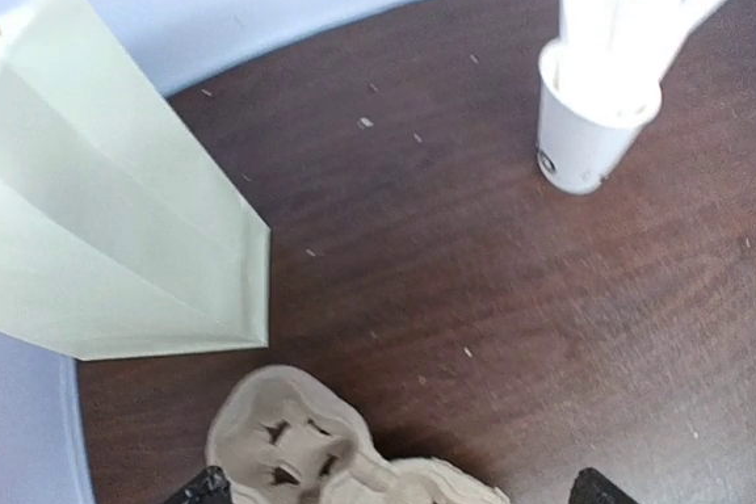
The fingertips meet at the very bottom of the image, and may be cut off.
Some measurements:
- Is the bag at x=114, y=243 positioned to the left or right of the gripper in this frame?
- Confirmed: left.
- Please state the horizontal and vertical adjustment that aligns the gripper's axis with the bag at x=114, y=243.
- You'd move 13.1 cm left and 2.5 cm up.
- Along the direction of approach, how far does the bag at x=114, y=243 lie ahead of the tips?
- Close to 10.0 cm.
